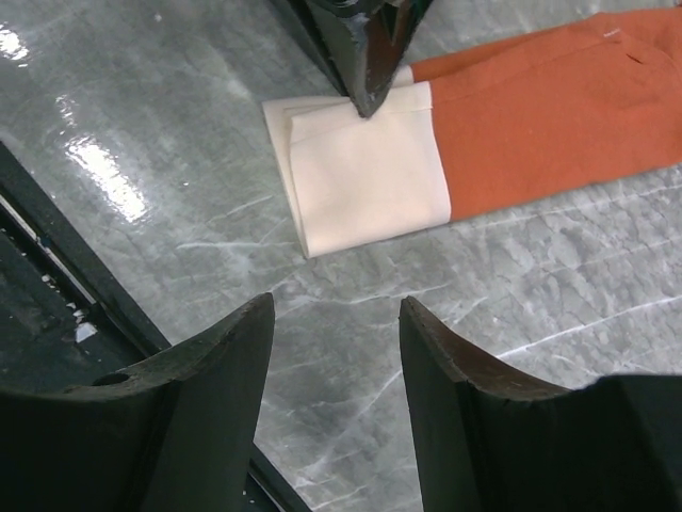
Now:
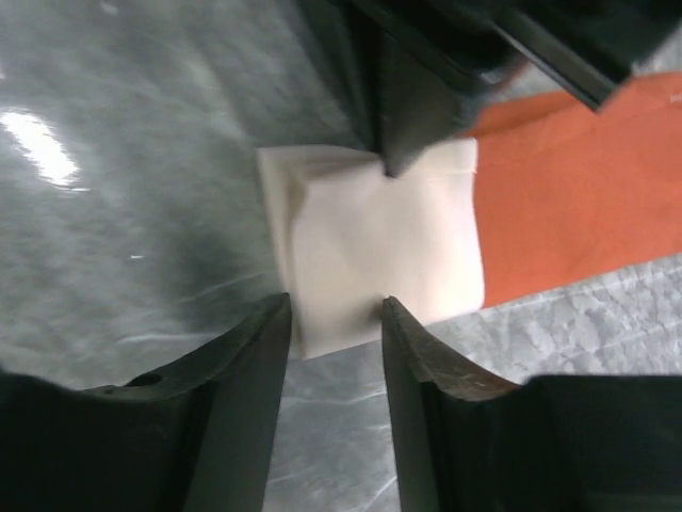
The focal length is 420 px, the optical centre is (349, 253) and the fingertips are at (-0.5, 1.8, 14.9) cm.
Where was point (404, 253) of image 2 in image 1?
[381, 176]
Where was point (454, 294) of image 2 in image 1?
[426, 208]
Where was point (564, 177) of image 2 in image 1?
[512, 108]
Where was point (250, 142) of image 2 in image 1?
[258, 99]
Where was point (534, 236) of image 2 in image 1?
[491, 157]
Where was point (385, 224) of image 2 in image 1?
[363, 153]
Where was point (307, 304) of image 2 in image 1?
[309, 218]
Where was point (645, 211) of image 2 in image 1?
[596, 133]
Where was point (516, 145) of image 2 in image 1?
[464, 84]
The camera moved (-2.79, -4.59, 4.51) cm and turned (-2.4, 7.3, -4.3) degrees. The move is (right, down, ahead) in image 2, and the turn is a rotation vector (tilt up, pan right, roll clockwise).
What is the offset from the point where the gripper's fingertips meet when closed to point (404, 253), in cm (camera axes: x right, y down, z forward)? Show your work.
Match in image 1: (381, 176)
Lens distortion: small
Corrected for the turn = (381, 176) rotated by (2.4, -7.3, 4.3) degrees = (334, 158)
Shift in y = 158 − 253 = -95 px
Pixels from centre = 158 − 253 = -95 px
Depth = (focal length × move down − pixels from centre × move ahead) ÷ shift = (420 × (-4.59) − (-95) × 4.51) ÷ (-95) = (-1927.8 − (-428.45)) ÷ (-95) = -1499.35 ÷ (-95) = 15.8 cm
Right of the camera = (x − centre x) × depth ÷ focal length = (404 − 349) × 15.8 ÷ 420 = 2.1 cm
Down from the camera = (y − centre y) × depth ÷ focal length = (253 − 253) × 15.8 ÷ 420 = 0.0 cm
From the fingertips = (right, down, depth) − fingertips = (2.1, 0.0, 15.8) − (-0.5, 1.8, 14.9) = (2.6, -1.8, 0.9) cm
Between the fingers? no
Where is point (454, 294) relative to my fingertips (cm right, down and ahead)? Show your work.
Match in image 1: (426, 208)
Lens distortion: small
Corrected for the turn = (426, 208) rotated by (2.4, -7.3, 4.3) degrees = (376, 195)
Shift in y = 195 − 294 = -99 px
Pixels from centre = 195 − 253 = -58 px
Depth = (focal length × move down − pixels from centre × move ahead) ÷ shift = (420 × (-4.59) − (-58) × 4.51) ÷ (-99) = (-1927.8 − (-261.58)) ÷ (-99) = -1666.22 ÷ (-99) = 16.8 cm
Right of the camera = (x − centre x) × depth ÷ focal length = (454 − 349) × 16.8 ÷ 420 = 4.2 cm
Down from the camera = (y − centre y) × depth ÷ focal length = (294 − 253) × 16.8 ÷ 420 = 1.6 cm
From the fingertips = (right, down, depth) − fingertips = (4.2, 1.6, 16.8) − (-0.5, 1.8, 14.9) = (4.7, -0.2, 1.9) cm
Between the fingers? maybe
